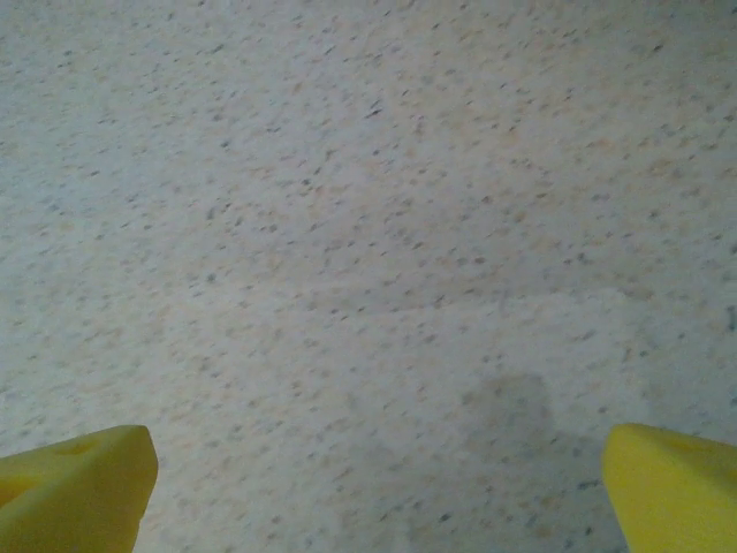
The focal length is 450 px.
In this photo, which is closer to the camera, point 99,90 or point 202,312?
point 202,312

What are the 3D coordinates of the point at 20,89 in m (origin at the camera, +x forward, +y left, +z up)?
(0.272, 0.213, 0.117)

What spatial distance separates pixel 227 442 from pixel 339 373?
5.1 cm

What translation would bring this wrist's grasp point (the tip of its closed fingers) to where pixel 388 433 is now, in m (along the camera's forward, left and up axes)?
(0.064, -0.005, -0.019)

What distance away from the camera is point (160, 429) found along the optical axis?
0.593ft

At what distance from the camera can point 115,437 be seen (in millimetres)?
84

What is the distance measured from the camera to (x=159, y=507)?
0.171m

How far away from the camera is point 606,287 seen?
0.498ft

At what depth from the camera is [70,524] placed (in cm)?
7.0

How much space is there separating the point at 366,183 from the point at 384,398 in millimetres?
87

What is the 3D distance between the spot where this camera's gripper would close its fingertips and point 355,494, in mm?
73

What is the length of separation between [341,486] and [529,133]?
5.87 inches

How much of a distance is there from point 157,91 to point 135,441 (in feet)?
0.695

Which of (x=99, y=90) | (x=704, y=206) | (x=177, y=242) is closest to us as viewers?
(x=704, y=206)

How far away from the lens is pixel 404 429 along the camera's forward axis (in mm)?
156

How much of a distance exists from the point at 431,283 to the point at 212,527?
0.394ft

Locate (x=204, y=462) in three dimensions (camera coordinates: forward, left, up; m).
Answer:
(0.172, 0.064, -0.069)

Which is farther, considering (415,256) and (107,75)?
(107,75)

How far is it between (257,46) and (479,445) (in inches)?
8.38

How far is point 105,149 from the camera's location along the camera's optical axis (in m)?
0.236

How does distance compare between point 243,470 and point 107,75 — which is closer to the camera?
point 243,470

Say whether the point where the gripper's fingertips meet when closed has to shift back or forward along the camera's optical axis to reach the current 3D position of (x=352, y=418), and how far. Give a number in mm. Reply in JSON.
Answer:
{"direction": "forward", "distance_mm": 69}

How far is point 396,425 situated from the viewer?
0.157 m

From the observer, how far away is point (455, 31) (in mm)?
198

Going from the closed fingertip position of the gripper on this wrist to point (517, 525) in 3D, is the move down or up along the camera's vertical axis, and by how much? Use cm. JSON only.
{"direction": "down", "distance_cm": 4.1}

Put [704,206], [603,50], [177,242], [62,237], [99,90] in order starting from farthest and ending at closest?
[99,90], [62,237], [177,242], [603,50], [704,206]

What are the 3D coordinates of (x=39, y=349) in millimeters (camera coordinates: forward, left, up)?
(210, 155, -32)
